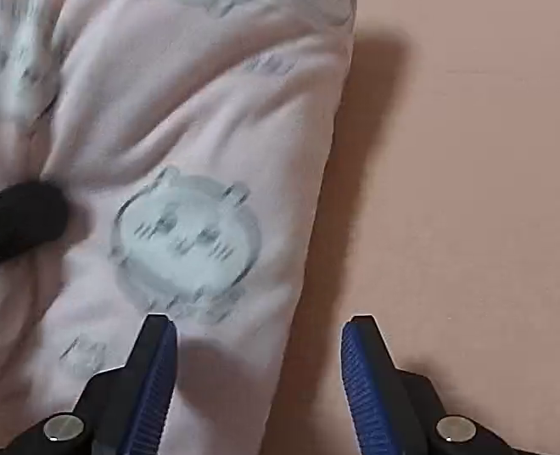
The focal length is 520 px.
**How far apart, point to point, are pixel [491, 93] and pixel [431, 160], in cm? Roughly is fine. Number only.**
4

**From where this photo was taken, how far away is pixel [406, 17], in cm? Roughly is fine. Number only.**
20

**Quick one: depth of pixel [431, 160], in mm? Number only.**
176

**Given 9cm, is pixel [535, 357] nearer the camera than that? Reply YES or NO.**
NO

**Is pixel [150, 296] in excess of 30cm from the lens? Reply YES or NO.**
NO

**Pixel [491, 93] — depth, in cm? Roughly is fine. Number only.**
18

